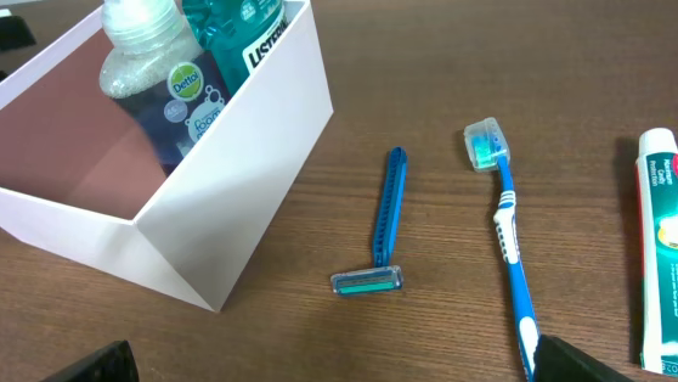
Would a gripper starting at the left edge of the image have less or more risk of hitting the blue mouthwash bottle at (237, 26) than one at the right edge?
More

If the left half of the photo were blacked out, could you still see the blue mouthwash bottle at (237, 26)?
No

